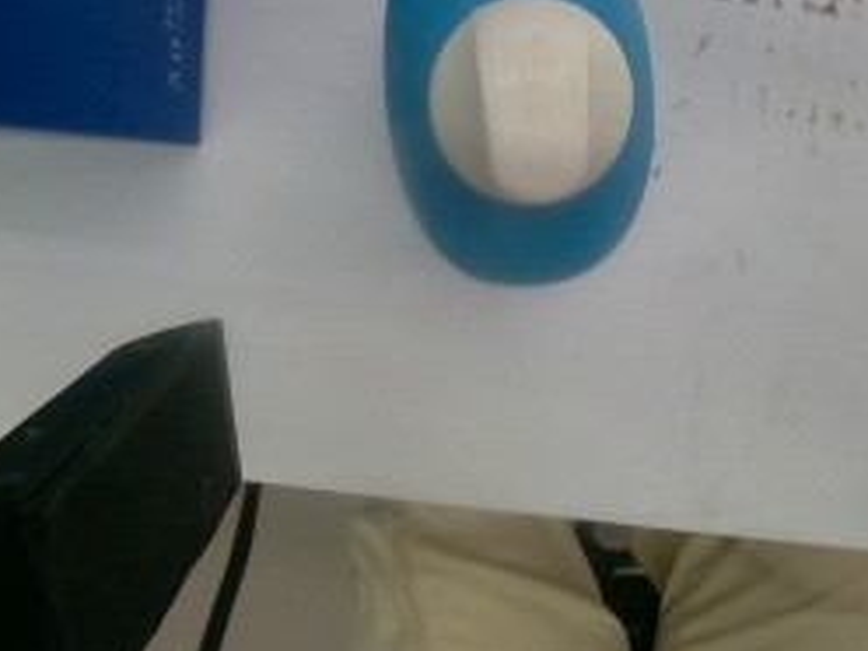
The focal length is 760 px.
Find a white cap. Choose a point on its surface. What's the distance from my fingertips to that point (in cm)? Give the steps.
Where the fingertips would meet: pixel (554, 356), depth ≈ 11.4 cm
White cap: pixel (533, 85), depth ≈ 11.3 cm
Ahead = object depth - fingertip depth = 11.3 - 11.4 = -0.1 cm
Right of the fingertips ≈ -0.3 cm
Down from the fingertips ≈ -4.0 cm
Distance = √(ahead² + right² + down²) = √((-0.1)² + (-0.3)² + (-4.0)²) = 4.0 cm
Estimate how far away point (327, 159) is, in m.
0.31
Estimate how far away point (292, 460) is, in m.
0.33
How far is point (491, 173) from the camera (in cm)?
11.7
